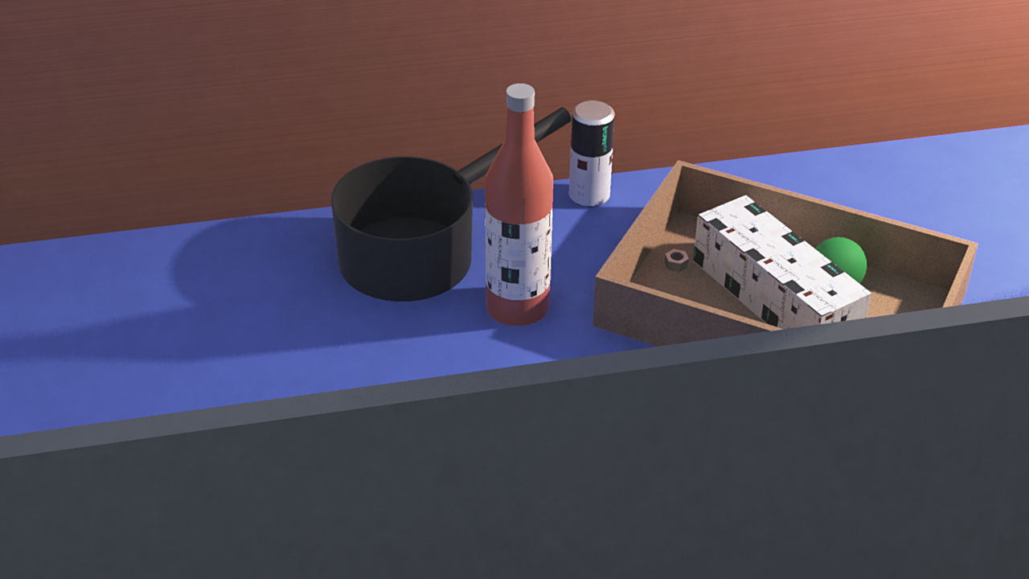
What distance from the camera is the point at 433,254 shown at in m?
1.843

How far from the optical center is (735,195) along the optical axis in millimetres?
1962

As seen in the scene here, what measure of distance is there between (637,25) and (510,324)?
51.3 centimetres

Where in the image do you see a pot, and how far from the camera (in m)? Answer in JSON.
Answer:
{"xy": [411, 212], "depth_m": 1.995}

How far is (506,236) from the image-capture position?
1.765 meters

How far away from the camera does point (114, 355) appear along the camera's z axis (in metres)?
1.799

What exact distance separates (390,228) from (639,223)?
12.73 inches

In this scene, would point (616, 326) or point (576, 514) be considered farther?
point (616, 326)

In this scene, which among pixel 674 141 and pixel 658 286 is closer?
pixel 658 286

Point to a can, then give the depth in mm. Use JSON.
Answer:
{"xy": [591, 153], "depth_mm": 1969}

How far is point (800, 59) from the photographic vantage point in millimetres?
2213

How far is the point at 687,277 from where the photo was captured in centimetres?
191.5

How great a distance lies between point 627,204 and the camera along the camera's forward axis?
203.3cm

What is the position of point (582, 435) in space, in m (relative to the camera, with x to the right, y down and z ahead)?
(0.047, 0.101, 1.085)

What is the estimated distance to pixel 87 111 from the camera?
2.027 m

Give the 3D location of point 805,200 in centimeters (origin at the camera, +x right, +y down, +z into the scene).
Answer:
(35.5, -10.9, 191.9)

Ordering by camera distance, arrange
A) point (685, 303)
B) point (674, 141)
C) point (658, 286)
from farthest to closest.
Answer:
1. point (674, 141)
2. point (658, 286)
3. point (685, 303)

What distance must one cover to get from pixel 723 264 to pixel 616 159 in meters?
0.420

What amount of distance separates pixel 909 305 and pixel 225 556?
1.052 metres
